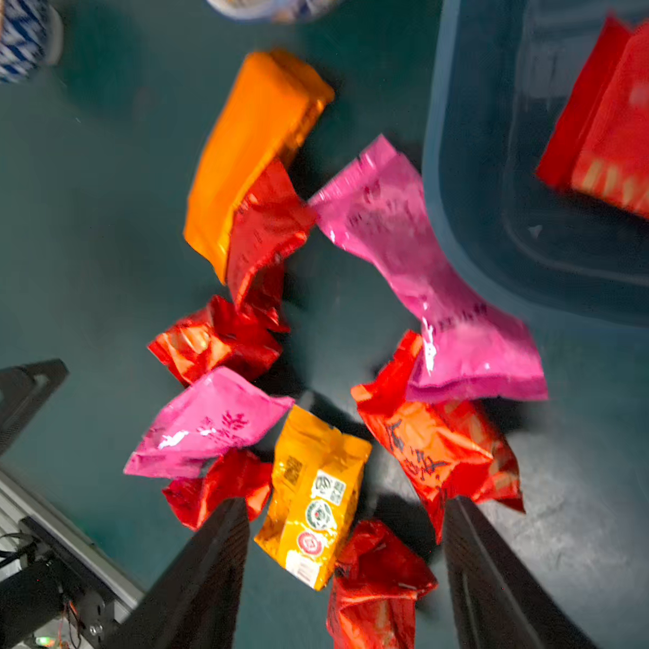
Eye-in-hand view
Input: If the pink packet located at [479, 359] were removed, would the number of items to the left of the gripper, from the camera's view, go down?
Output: no
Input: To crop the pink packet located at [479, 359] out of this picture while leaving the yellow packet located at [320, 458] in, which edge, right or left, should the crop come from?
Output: right
